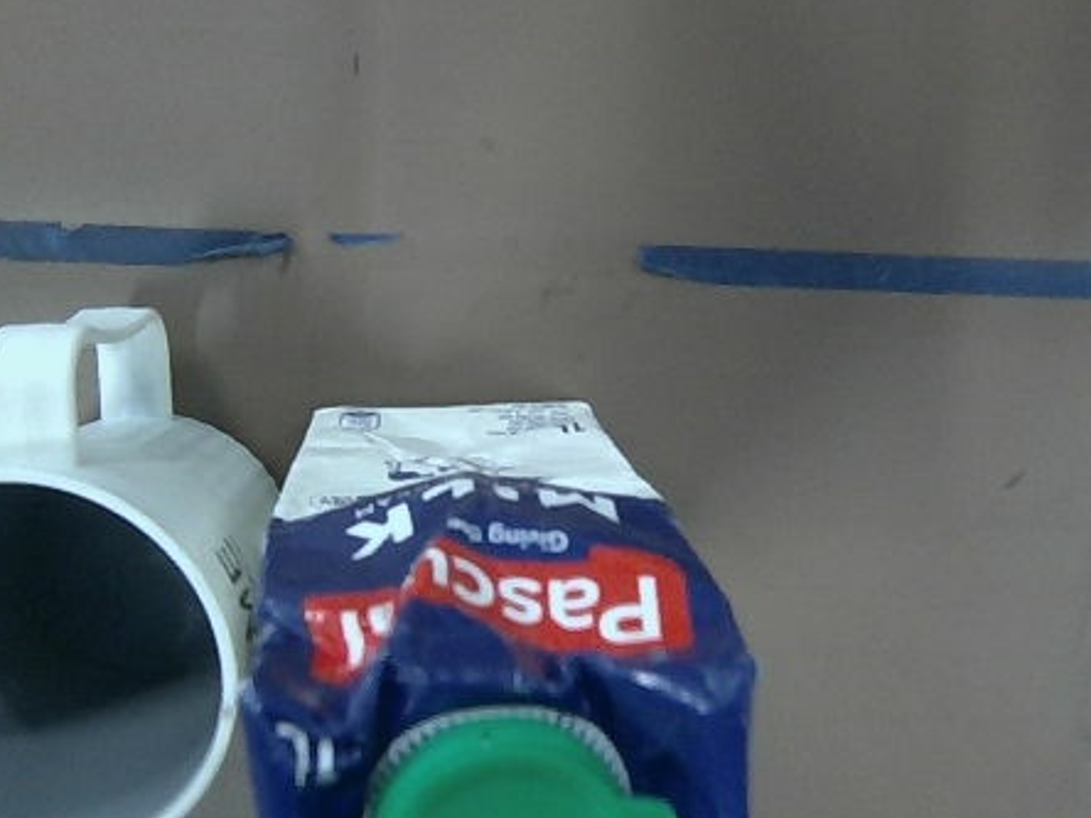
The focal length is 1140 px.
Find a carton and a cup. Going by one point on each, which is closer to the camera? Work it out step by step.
Carton: pixel (495, 676), depth ≈ 12.9 cm
Cup: pixel (28, 689), depth ≈ 27.9 cm
Depths: 12.9 < 27.9
Closer: carton
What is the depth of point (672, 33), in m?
0.291
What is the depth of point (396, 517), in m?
0.175
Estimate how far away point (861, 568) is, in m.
0.325
